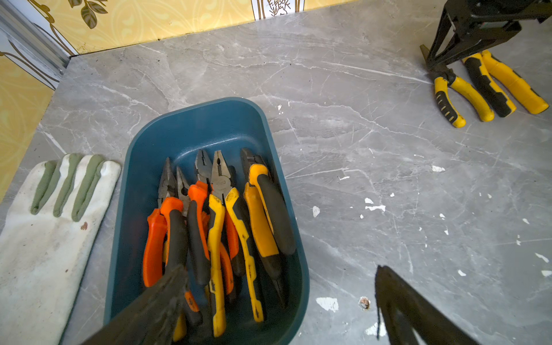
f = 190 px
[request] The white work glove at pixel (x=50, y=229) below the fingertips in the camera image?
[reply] No.
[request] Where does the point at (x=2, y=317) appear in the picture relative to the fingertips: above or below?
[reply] Below.
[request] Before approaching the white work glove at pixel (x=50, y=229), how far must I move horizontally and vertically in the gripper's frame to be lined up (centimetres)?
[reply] 29.1 centimetres to the left; 9.1 centimetres down.
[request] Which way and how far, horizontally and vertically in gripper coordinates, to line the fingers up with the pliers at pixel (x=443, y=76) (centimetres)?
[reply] 25.4 centimetres to the right; 7.1 centimetres up.
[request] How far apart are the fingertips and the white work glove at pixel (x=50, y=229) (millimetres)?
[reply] About 329 millimetres.
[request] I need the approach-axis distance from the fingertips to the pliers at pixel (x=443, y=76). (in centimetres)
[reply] About 25.9 centimetres.
